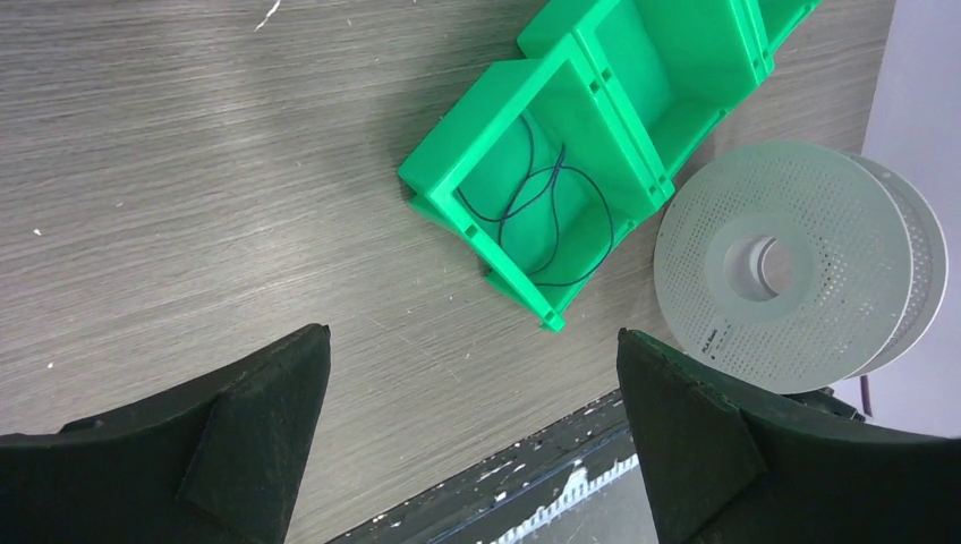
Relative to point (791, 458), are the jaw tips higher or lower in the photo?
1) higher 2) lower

1

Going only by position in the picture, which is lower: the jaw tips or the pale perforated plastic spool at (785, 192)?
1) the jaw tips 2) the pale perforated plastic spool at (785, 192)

1

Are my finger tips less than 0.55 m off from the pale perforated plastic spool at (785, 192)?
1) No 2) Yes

2

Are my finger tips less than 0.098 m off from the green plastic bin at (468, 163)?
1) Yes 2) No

2

